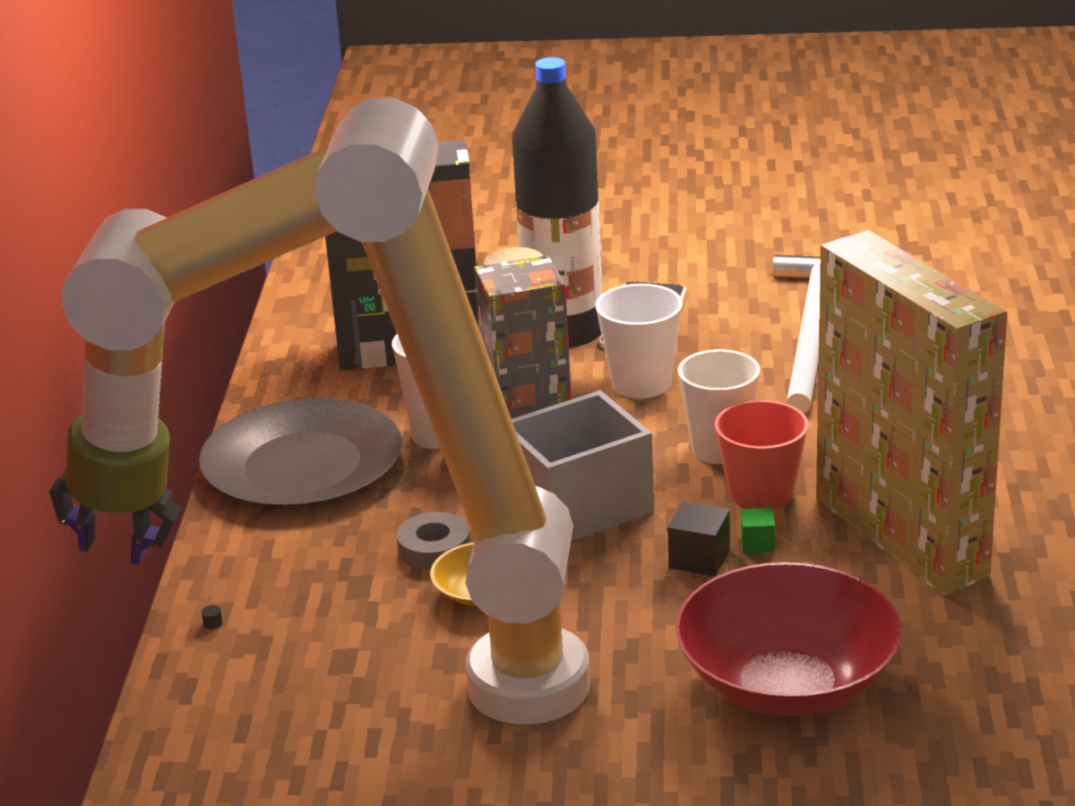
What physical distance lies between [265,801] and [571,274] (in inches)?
30.63

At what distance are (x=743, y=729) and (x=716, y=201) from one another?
3.331ft

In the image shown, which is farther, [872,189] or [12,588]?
[872,189]

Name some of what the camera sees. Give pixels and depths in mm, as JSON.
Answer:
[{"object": "cube", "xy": [757, 530], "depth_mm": 2015}]

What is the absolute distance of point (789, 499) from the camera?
2096 millimetres

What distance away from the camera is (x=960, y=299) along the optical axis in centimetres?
186.0

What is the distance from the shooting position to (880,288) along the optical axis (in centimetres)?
189.9

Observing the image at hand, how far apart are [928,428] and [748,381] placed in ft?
0.861

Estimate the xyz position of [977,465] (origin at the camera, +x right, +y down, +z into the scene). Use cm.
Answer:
(38.0, 5.4, 190.2)

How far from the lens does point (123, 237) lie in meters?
1.661

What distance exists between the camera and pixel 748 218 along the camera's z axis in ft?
8.649

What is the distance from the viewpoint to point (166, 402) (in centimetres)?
275.9

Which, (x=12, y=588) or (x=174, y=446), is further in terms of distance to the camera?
(x=174, y=446)

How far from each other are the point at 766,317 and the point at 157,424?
0.865 metres

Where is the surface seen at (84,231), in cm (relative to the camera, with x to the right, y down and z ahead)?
(-49.4, -18.7, 240.3)

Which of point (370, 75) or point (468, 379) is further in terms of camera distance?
point (370, 75)

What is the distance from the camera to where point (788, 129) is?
2857 millimetres

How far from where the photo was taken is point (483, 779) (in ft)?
5.806
